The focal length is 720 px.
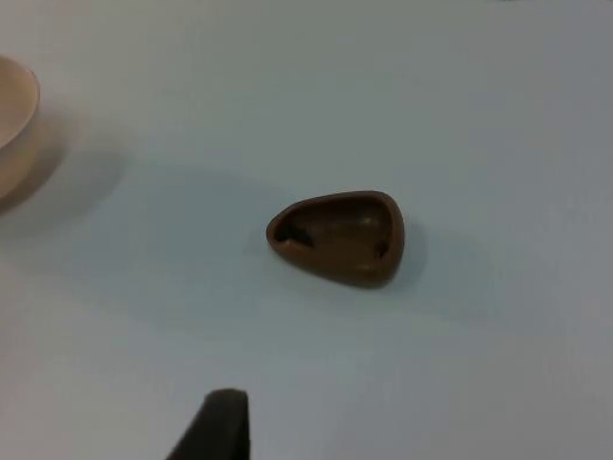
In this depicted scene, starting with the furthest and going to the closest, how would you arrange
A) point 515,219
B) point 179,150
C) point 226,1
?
point 226,1
point 179,150
point 515,219

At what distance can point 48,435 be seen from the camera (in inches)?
16.27

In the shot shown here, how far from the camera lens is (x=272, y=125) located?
596 millimetres

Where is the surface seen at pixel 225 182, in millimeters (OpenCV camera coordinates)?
(-62, -37, 552)

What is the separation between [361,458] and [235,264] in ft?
0.530

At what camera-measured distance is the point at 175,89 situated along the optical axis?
633 millimetres

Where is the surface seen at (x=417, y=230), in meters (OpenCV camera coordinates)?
(0.079, 0.000, 0.513)

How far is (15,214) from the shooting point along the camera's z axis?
0.535m

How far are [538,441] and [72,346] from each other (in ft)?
0.937

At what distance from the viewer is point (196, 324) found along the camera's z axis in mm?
463

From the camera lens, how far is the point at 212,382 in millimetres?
434

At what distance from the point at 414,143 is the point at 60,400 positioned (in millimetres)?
325

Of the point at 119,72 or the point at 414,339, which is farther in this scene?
the point at 119,72

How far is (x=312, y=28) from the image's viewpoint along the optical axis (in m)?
0.690

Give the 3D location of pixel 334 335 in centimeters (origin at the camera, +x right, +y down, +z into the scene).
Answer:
(1.8, 6.7, 45.5)

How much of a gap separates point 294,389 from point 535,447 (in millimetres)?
138

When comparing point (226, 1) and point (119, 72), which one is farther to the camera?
point (226, 1)

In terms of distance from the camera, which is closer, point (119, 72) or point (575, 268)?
point (575, 268)

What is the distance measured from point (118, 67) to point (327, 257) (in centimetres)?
30.5

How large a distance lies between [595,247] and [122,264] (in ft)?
1.066

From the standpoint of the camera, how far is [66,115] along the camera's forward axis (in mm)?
612

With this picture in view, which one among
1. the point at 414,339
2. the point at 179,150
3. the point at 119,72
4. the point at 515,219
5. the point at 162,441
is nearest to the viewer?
the point at 162,441

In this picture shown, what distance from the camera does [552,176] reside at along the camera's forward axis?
1.789 feet
